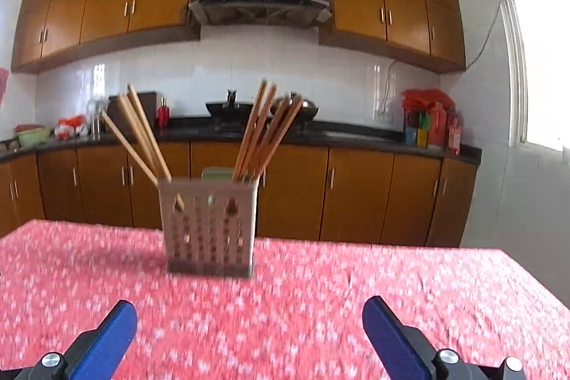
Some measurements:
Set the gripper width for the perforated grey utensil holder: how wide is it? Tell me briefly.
126 millimetres, roughly.
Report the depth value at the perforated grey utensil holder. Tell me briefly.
I'd estimate 357 millimetres.
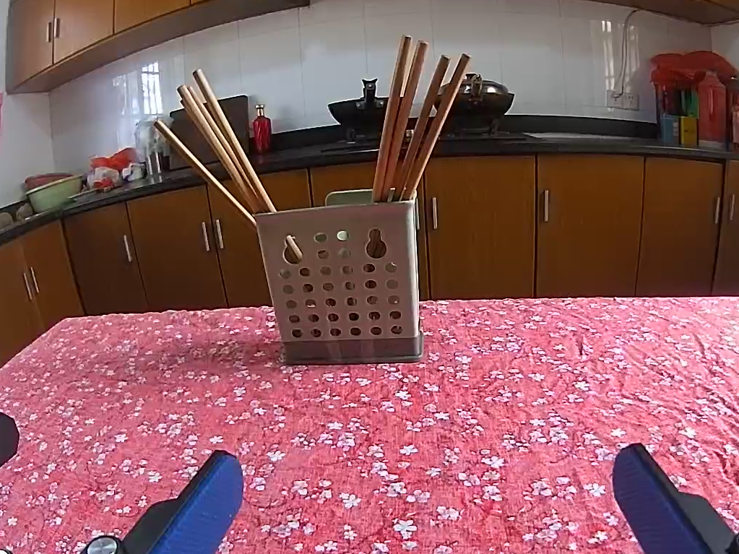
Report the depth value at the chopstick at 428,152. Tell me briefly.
I'd estimate 300 millimetres.
